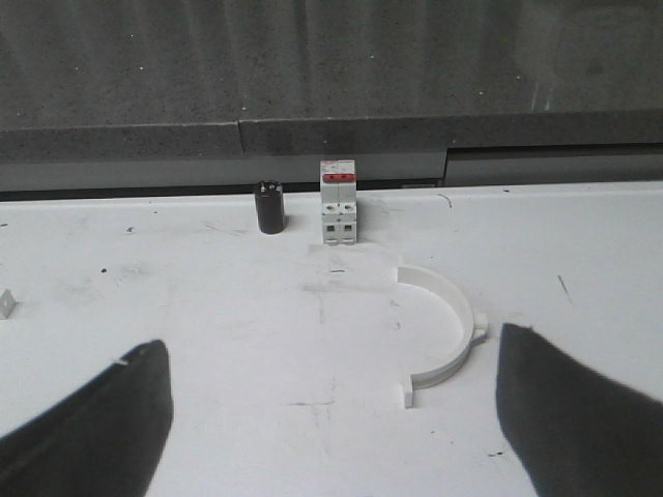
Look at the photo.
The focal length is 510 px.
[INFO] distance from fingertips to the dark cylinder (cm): 40.8
